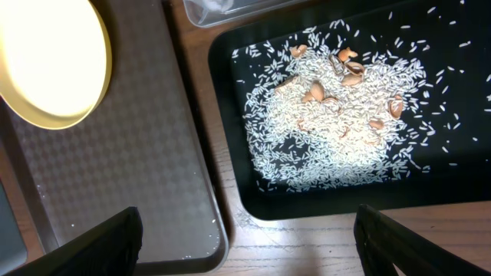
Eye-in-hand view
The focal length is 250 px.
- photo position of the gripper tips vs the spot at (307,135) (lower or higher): lower
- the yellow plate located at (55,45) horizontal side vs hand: left
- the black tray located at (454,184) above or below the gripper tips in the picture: above
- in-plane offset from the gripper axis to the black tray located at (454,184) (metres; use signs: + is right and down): (+0.196, +0.065)
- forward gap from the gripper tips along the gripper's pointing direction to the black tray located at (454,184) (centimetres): 12.0
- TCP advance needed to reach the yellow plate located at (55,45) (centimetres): 25.9
